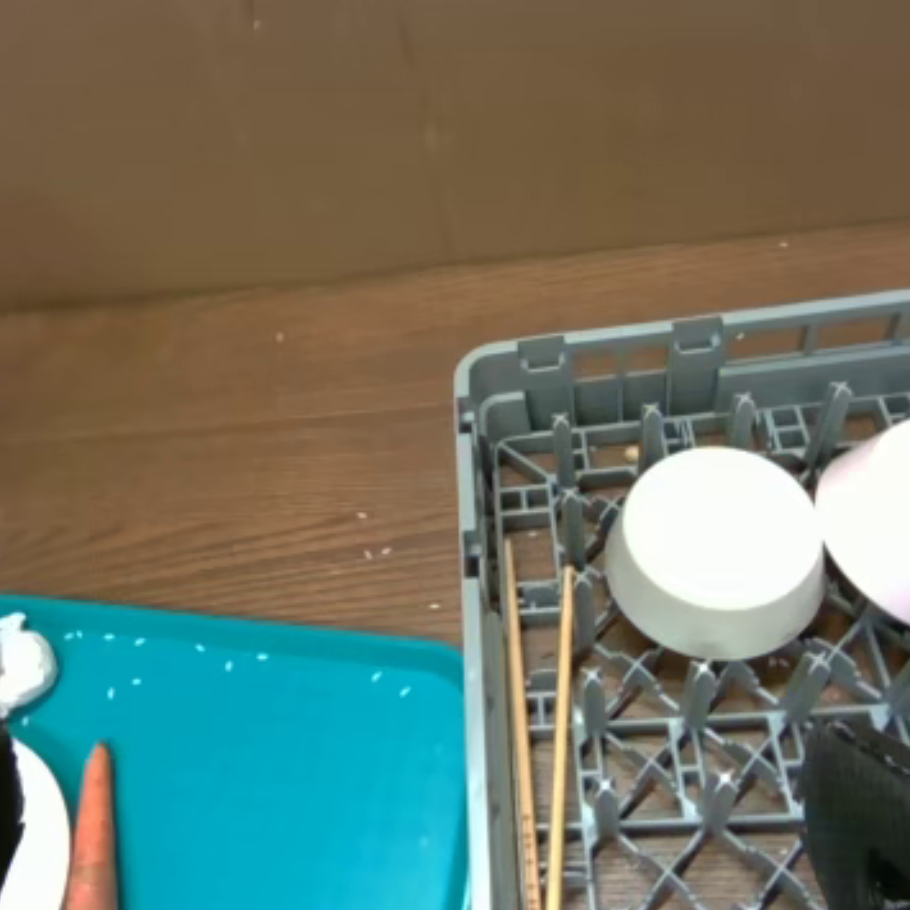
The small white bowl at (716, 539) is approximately 4.2 inches in width.
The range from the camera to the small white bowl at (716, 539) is 16.8 inches.
